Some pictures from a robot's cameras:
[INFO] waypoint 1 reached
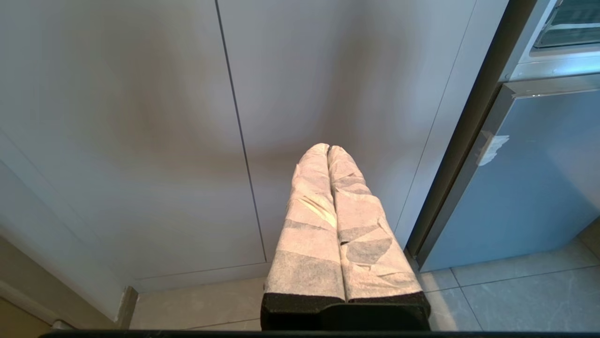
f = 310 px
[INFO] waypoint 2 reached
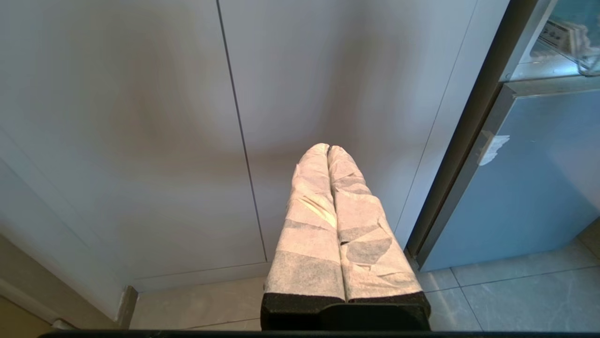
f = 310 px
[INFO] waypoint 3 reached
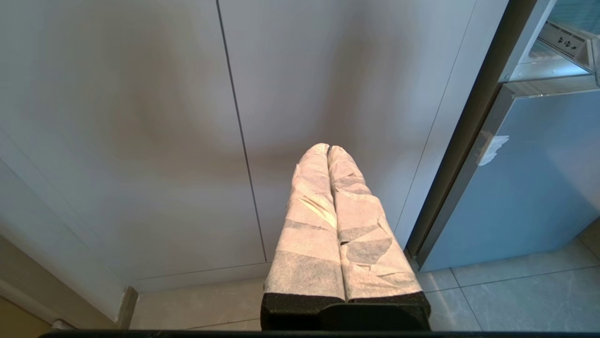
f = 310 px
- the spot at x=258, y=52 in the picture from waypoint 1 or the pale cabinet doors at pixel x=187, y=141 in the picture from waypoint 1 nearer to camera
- The spot at x=258, y=52 in the picture from waypoint 1.
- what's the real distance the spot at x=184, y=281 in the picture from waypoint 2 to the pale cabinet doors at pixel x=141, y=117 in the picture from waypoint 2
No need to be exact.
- 656mm.
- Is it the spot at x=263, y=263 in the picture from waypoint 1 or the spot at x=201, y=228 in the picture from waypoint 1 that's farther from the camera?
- The spot at x=263, y=263 in the picture from waypoint 1.
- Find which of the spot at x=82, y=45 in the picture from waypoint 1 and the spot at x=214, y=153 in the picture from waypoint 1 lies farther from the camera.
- The spot at x=214, y=153 in the picture from waypoint 1.
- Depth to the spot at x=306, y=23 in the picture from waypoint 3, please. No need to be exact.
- 498mm.
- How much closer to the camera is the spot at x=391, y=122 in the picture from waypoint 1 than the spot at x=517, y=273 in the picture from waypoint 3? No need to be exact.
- 424mm.
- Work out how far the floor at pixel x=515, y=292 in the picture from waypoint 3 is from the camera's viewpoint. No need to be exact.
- 1063mm.
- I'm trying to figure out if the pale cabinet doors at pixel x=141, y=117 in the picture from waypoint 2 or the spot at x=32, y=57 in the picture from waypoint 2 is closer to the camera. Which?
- The spot at x=32, y=57 in the picture from waypoint 2.
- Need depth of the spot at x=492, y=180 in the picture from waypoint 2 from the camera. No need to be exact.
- 759mm.
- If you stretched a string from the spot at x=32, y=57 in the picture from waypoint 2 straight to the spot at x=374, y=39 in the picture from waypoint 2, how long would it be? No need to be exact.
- 547mm.
